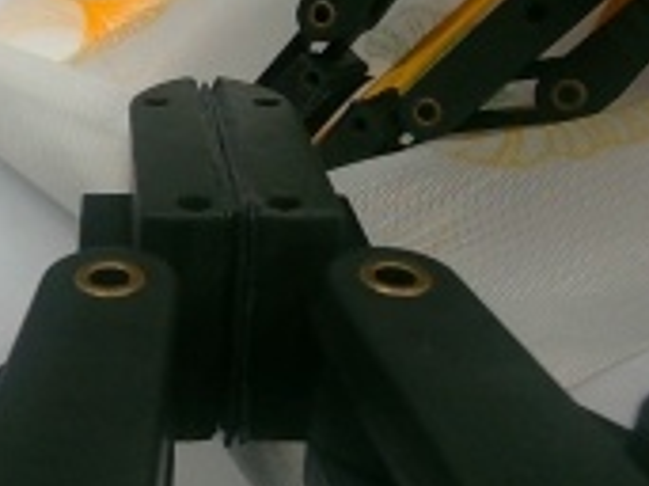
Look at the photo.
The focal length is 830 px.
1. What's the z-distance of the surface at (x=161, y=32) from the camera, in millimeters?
It's about 211 millimeters away.
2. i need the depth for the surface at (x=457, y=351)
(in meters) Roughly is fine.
Its depth is about 0.07 meters.
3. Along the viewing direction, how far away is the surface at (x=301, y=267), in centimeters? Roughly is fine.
8 centimeters from the camera.
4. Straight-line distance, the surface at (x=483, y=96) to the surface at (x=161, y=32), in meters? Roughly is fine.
Around 0.10 meters.
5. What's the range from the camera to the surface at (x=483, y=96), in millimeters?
145 millimeters from the camera.
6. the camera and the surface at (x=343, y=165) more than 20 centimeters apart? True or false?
false
